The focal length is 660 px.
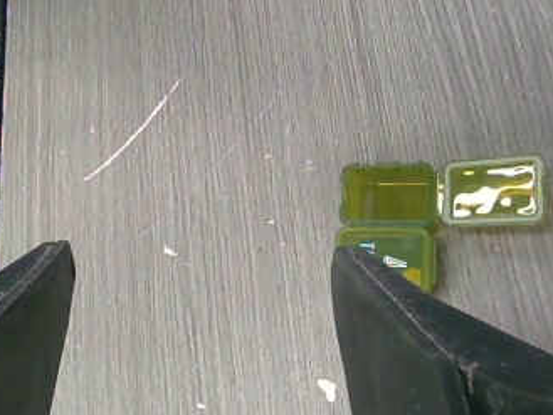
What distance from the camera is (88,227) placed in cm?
36.4

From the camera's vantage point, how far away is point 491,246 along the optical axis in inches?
11.61

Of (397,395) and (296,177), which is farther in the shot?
(296,177)

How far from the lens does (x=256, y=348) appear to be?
1.040 feet

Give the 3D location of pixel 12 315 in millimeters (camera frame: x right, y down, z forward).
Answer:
(-44, 18, 106)

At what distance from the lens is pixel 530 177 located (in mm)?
270

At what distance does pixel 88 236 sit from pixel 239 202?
9.2 centimetres

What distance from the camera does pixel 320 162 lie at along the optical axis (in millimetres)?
329

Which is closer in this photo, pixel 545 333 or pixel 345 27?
pixel 545 333

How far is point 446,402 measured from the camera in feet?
0.27

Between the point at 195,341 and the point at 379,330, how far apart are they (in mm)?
229

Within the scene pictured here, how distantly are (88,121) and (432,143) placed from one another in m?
0.20

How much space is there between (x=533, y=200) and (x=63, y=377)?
0.25m

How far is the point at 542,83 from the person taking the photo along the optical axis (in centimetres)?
30.4

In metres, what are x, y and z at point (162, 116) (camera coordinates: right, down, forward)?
(-0.064, -0.051, 0.366)

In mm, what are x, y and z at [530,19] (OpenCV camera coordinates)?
(116, -87, 313)

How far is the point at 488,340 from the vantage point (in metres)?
0.09

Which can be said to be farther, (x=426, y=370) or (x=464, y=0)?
(x=464, y=0)

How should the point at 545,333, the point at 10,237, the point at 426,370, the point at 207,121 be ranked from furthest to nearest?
the point at 10,237
the point at 207,121
the point at 545,333
the point at 426,370

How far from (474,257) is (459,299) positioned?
0.064ft

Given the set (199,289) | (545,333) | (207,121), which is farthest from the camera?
(207,121)

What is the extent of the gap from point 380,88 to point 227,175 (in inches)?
3.48

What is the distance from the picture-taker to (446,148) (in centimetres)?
31.1
